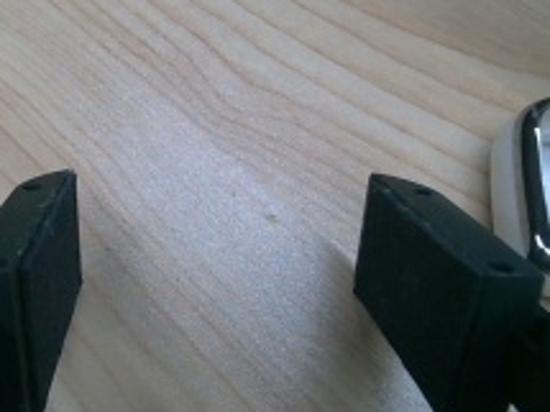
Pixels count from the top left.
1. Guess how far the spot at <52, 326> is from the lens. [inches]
2.8 inches.
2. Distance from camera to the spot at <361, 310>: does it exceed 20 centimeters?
No.
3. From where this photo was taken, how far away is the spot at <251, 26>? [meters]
0.141 meters.
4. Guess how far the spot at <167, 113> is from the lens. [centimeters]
12.4 centimeters.
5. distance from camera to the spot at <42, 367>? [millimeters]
68 millimeters.
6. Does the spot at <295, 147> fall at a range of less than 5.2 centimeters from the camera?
No.
